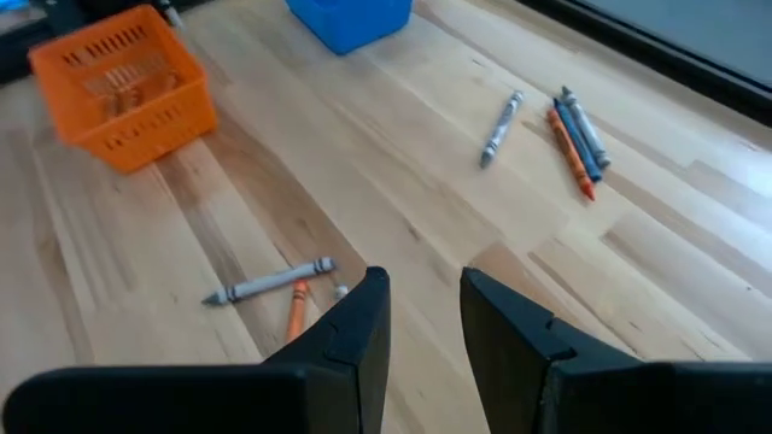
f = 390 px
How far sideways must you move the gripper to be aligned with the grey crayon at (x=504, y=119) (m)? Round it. Right by 0.08 m.
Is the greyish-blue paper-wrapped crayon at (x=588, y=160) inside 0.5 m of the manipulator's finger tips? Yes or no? Yes.
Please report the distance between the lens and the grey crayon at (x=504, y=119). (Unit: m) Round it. About 0.33 m.
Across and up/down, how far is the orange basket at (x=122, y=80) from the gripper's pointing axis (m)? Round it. Left by 0.29 m, up by 0.05 m.
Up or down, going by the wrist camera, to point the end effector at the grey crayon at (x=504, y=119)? Up.
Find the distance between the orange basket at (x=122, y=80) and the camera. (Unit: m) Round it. About 0.40 m.
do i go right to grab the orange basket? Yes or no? No.
